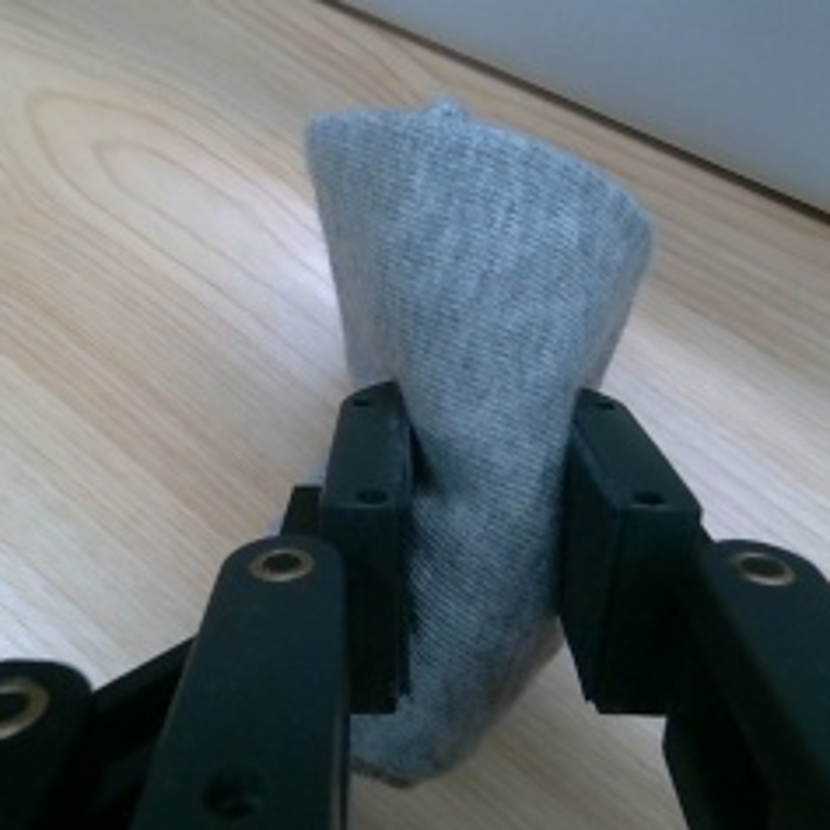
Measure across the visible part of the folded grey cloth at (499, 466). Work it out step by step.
Actual size ~ 6.7 cm
Edges: (472, 118), (517, 690)
Apparent size = sqrt((517 - 472)**2 + (690 - 118)**2) = 574 px
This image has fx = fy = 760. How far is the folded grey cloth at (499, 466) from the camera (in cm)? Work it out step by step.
Distance from the camera = focal length * actual size / apparent size = 760 * 6.7 / 574 = 8.9 cm
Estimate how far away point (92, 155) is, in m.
0.159
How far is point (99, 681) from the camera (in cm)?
11.9
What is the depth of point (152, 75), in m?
0.169
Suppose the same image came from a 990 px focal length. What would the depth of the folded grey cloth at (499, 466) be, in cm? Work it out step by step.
Distance from the camera = focal length * actual size / apparent size = 990 * 6.7 / 574 = 11.6 cm
